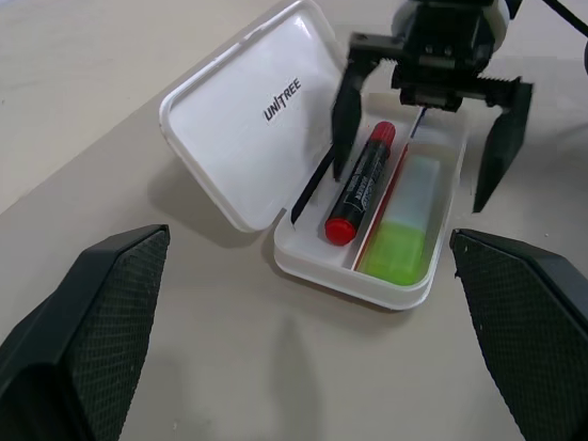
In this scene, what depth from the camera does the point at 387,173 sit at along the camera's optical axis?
0.936ft

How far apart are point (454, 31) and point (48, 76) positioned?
0.38 metres

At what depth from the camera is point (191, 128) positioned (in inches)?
8.13

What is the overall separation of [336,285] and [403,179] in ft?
0.30

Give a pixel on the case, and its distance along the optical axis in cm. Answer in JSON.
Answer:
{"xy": [391, 278], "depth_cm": 21.2}

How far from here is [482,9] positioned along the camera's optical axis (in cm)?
19.3

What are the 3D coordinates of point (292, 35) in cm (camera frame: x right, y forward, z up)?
(-0.1, 28.8, 12.8)

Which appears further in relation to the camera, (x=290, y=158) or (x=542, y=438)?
(x=290, y=158)

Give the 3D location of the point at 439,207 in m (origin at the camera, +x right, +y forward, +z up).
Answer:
(0.086, 0.251, 0.008)

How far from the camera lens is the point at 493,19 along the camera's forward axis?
20.0 cm

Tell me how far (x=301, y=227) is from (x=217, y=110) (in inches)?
3.25

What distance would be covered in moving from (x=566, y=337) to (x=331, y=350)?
138mm

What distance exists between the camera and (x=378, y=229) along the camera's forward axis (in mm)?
240

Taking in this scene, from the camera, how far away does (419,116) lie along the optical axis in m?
0.32

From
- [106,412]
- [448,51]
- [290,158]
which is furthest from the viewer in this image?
[290,158]

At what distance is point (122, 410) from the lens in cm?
7.3

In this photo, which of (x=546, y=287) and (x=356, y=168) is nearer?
(x=546, y=287)

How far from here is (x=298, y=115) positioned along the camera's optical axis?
0.908ft
